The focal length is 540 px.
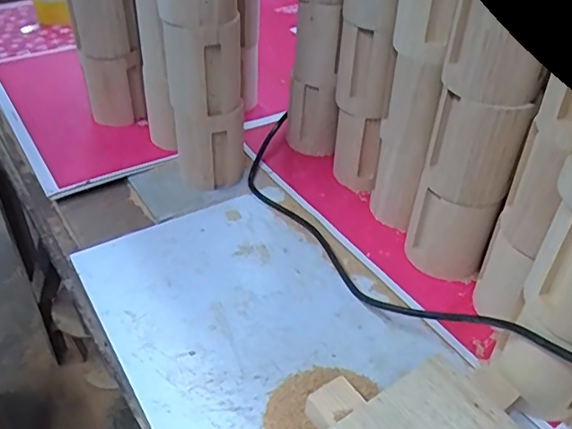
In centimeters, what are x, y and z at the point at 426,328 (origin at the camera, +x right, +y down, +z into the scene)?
(13.3, 10.8, 50.7)

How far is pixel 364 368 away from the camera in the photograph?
1.546ft

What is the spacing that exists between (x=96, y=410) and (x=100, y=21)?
0.849 m

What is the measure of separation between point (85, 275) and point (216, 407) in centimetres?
20.8

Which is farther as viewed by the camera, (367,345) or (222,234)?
(222,234)

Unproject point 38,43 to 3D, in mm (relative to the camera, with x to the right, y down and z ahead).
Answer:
(-477, -329, 1036)

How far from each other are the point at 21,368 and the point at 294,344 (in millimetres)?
1007

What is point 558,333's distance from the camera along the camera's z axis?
14.89 inches

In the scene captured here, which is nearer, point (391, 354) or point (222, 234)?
point (391, 354)

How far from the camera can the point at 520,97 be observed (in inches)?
16.80

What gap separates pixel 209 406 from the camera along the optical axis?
43.4cm

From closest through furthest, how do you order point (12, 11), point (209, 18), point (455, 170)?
1. point (455, 170)
2. point (209, 18)
3. point (12, 11)

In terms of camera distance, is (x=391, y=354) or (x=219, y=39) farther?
(x=219, y=39)

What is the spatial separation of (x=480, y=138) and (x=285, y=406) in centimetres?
27.1

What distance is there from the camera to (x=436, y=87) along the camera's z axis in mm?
488

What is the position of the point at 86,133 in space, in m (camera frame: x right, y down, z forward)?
(-0.292, -0.119, 0.787)

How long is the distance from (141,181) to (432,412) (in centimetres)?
43.5

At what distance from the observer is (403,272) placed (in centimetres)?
56.6

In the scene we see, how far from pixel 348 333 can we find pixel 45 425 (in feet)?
3.040

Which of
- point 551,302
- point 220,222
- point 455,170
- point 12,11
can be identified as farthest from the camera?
point 12,11

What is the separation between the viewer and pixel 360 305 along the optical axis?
0.518 metres

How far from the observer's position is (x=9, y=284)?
144.7 centimetres

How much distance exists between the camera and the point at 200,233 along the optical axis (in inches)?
23.62
